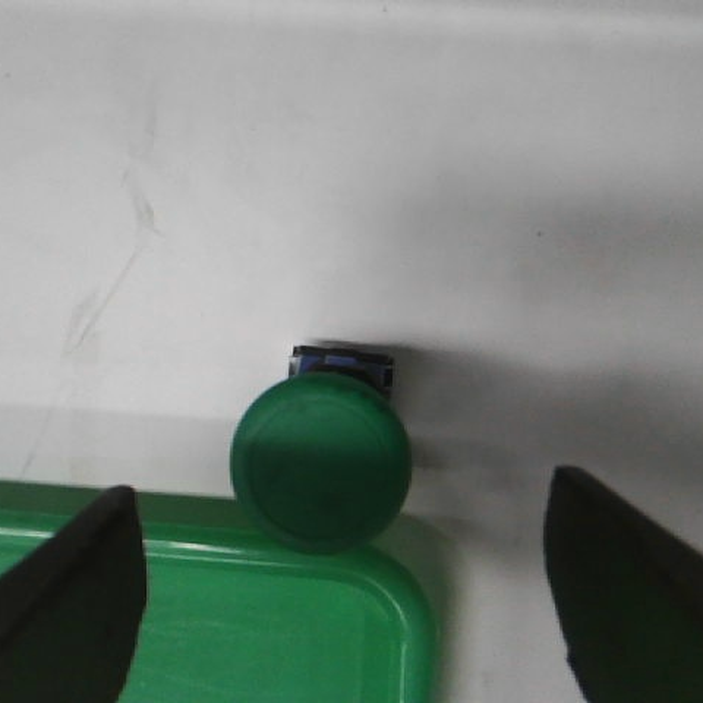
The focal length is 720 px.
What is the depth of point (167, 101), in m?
0.23
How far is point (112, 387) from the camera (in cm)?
22.9
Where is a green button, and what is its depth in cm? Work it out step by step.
Position in the image: (320, 450)
Opposite edges: (258, 399), (384, 525)
Size in pixels = sqrt((384 - 258)^2 + (525 - 399)^2) = 178 px
Real size ≈ 3.7 cm
Distance = focal length * real size / size in pixels = 720 * 3.7 / 178 = 15.0 cm
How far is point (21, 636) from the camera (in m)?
0.07
